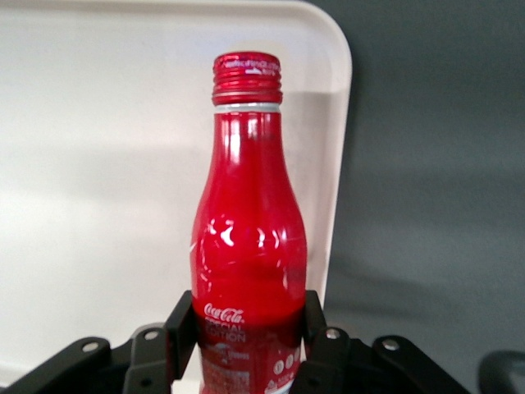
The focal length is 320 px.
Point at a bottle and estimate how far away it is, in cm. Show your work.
Pixel: (248, 238)
Edge pixels: (194, 222), (302, 222)
Apparent span = 302 − 194 = 108 px
Physical span ≈ 4.5 cm
Depth = focal length × physical span / apparent span = 320 × 4.5 / 108 = 13.3 cm
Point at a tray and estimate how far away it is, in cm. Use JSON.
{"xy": [107, 108], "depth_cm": 20.3}
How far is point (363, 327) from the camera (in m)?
0.202
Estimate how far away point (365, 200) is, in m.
0.193
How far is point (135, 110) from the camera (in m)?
0.201
